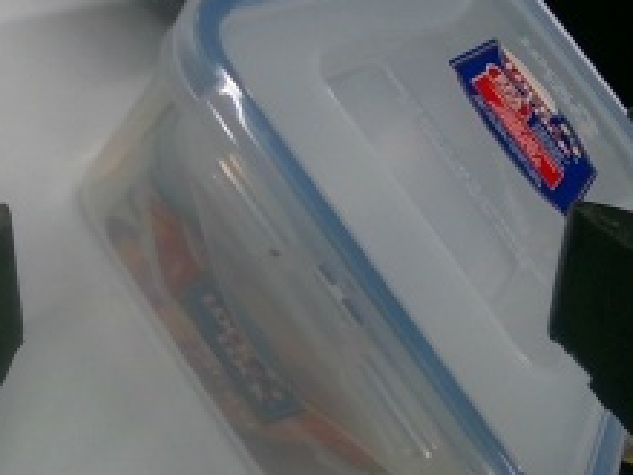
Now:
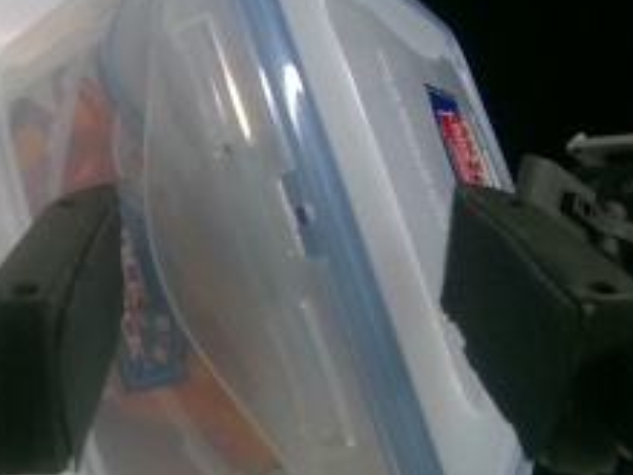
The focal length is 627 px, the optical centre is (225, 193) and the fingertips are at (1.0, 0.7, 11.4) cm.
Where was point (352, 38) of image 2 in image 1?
[357, 84]
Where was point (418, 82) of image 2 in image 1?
[442, 65]
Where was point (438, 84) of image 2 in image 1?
[469, 45]
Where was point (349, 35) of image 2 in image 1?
[353, 84]
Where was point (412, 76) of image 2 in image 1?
[435, 63]
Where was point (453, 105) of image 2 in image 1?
[493, 53]
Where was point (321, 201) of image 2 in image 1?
[352, 278]
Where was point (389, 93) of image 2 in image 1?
[408, 110]
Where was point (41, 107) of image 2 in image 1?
[128, 224]
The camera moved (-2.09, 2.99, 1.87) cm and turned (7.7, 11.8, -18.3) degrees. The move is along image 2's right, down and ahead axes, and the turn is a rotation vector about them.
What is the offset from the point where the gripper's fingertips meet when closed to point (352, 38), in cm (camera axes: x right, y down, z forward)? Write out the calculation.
In image 1: (357, 84)
Lens distortion: small
Corrected for the turn = (357, 84) rotated by (-7.7, -11.8, 18.3) degrees = (240, 195)
Parallax in y = 195 - 38 = 157 px
Pixels from centre = 195 - 193 = 2 px
Depth = (focal length · move down - pixels from centre · move ahead) / parallax = (627 · 2.99 - 2 · 1.87) / 157 = (1874.73 - 3.74) / 157 = 1870.99 / 157 = 11.9 cm
Right of the camera = (x - centre x) · depth / focal length = (352 - 225) · 11.9 / 627 = 2.4 cm
Down from the camera = (y - centre y) · depth / focal length = (38 - 193) · 11.9 / 627 = -2.9 cm
From the fingertips = (right, down, depth) - fingertips = (2.4, -2.9, 11.9) - (1.0, 0.7, 11.4) = (1.4, -3.6, 0.5) cm
Between the fingers? no
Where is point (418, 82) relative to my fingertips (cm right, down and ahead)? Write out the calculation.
In image 1: (442, 65)
Lens distortion: small
Corrected for the turn = (442, 65) rotated by (-7.7, -11.8, 18.3) degrees = (319, 204)
Parallax in y = 204 - 82 = 122 px
Pixels from centre = 204 - 193 = 11 px
Depth = (focal length · move down - pixels from centre · move ahead) / parallax = (627 · 2.99 - 11 · 1.87) / 122 = (1874.73 - 20.57) / 122 = 1854.16 / 122 = 15.2 cm
Right of the camera = (x - centre x) · depth / focal length = (418 - 225) · 15.2 / 627 = 4.7 cm
Down from the camera = (y - centre y) · depth / focal length = (82 - 193) · 15.2 / 627 = -2.7 cm
From the fingertips = (right, down, depth) - fingertips = (4.7, -2.7, 15.2) - (1.0, 0.7, 11.4) = (3.7, -3.4, 3.8) cm
Between the fingers? no
